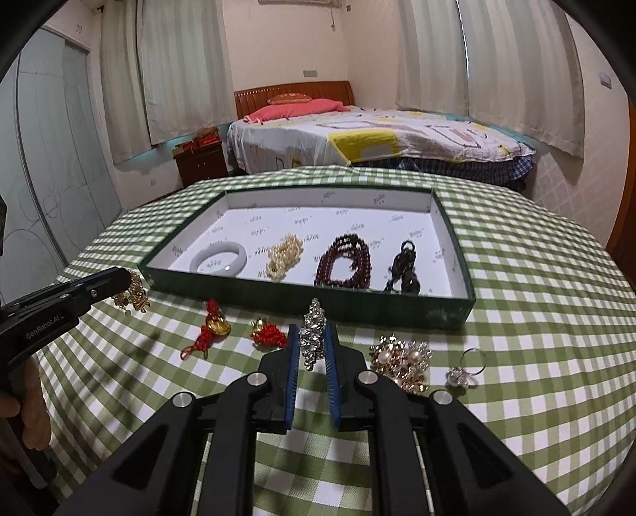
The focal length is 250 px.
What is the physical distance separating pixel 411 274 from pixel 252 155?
4.672ft

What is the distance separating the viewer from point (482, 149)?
760mm

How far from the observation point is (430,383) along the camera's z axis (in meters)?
0.134

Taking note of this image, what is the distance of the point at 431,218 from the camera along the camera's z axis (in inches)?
11.35

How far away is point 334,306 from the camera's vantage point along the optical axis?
17.6cm

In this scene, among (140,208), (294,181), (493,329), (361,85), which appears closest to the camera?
(493,329)

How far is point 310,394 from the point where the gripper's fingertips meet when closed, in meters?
0.044

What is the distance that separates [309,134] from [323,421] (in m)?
0.698

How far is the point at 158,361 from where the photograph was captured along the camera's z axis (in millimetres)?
169

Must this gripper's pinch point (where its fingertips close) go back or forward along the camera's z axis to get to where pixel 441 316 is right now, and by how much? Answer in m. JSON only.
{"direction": "forward", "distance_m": 0.026}

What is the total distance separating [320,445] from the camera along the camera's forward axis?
0.376 ft

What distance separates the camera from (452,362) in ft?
0.465

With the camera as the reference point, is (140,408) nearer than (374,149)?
Yes

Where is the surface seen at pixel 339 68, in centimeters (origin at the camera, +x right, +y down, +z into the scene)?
(34.5, -241.3, 210.7)

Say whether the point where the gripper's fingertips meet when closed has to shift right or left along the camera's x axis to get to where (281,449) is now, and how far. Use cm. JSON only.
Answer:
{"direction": "left", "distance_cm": 1.8}

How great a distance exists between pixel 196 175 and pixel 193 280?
2.143m

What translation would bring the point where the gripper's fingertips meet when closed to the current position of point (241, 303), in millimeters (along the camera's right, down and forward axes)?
(-62, -9, 78)

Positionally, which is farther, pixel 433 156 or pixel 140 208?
pixel 433 156

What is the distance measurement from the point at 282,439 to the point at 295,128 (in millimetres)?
844

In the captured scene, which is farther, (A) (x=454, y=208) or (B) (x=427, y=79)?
(B) (x=427, y=79)

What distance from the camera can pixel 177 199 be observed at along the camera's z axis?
50.8cm

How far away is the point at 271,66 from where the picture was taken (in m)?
1.862

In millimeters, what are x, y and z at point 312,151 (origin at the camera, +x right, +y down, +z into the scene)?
(6, -342, 632)

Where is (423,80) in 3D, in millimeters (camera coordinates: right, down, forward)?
(892, -1511, 1314)

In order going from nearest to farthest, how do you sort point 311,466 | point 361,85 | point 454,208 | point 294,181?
point 311,466
point 454,208
point 294,181
point 361,85

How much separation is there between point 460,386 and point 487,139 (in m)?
1.296

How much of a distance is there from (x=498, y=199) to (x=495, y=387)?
37.9cm
